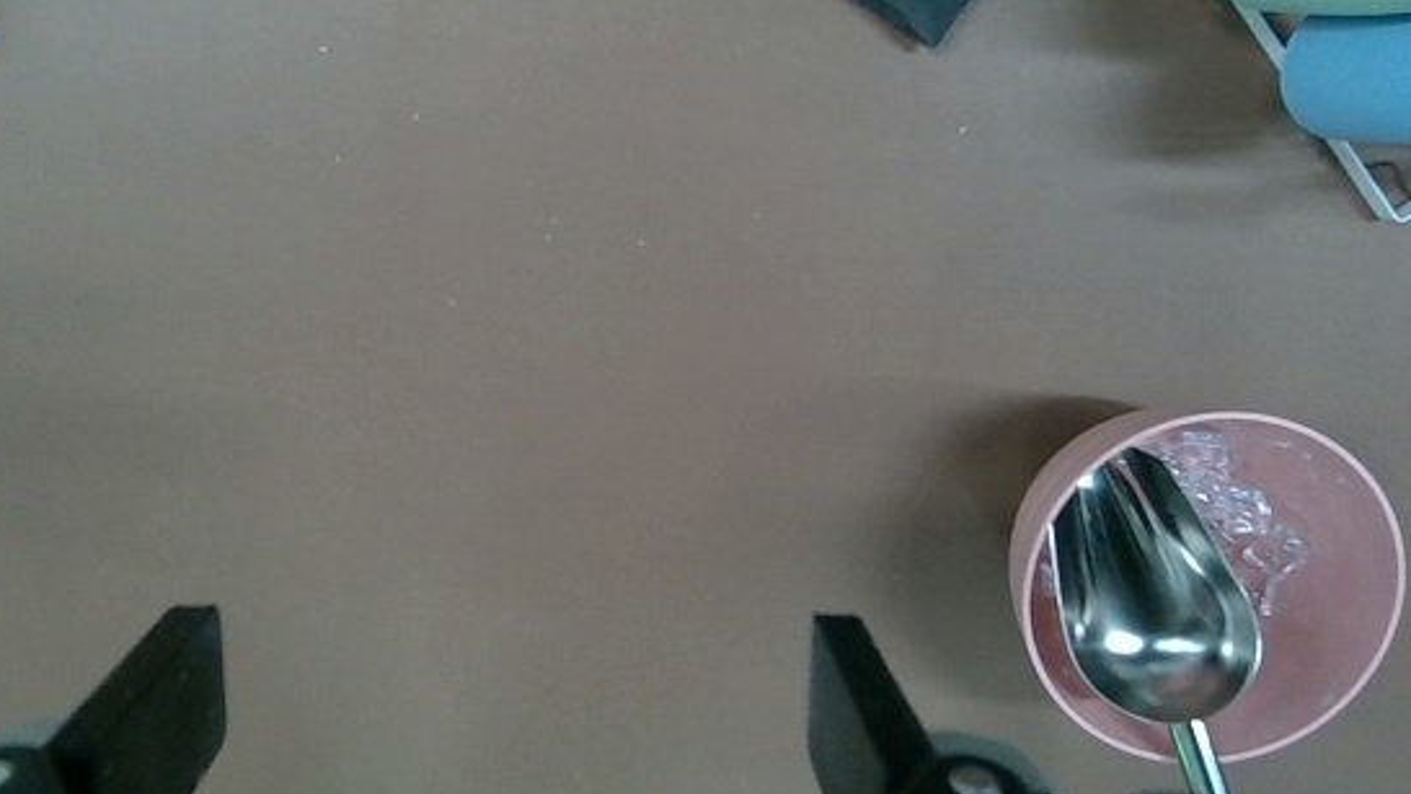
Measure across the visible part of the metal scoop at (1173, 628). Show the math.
Actual size ≈ 10.1 cm
Edges: (1089, 679), (1242, 588)
Size in pixels = sqrt((1242 - 1089)^2 + (679 - 588)^2) = 178 px
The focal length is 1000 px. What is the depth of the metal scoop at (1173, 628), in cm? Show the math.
Distance = focal length * actual size / size in pixels = 1000 * 10.1 / 178 = 56.7 cm
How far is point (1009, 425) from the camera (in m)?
0.603
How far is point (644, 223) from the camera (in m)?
0.590
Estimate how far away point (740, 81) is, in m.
0.576
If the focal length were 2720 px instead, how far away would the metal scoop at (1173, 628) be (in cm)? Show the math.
Distance = focal length * actual size / size in pixels = 2720 * 10.1 / 178 = 154.3 cm
